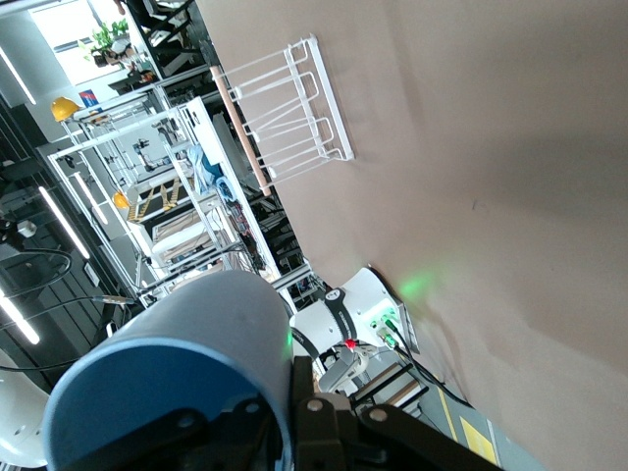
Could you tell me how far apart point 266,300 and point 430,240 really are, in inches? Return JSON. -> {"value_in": 20.4}
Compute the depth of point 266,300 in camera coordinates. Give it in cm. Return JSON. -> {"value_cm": 17.1}
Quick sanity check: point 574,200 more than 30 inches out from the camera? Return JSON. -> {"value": false}
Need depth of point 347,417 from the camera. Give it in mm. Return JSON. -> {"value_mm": 118}
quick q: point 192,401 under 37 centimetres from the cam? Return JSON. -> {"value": true}
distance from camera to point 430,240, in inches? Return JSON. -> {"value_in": 25.3}
